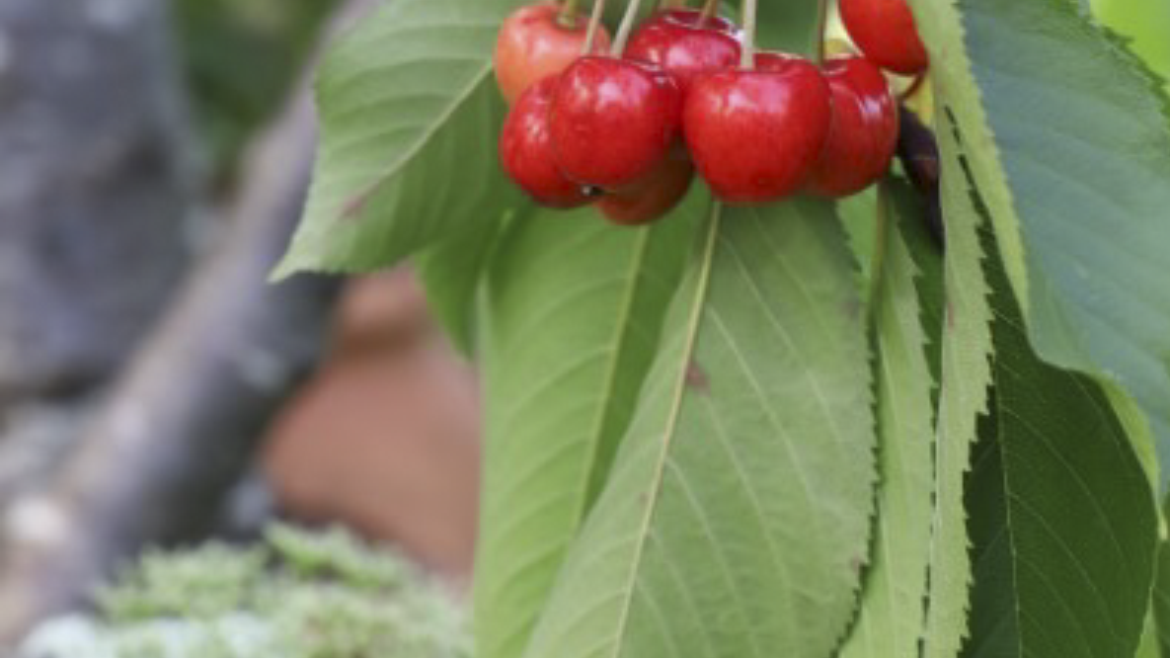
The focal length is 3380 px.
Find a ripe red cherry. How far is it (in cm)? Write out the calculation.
Position in the image: (756, 125)
Edge pixels: (700, 170), (821, 75)
Size in pixels = √((821 - 700)² + (170 - 75)²) = 154 px
Physical size ≈ 2.2 cm
Depth = focal length × physical size / size in pixels = 3380 × 2.2 / 154 = 48.3 cm
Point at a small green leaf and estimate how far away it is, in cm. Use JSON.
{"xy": [709, 534], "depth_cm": 51.6}
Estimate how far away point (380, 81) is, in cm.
55.1
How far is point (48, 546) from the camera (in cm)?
95.9
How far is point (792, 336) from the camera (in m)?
0.514
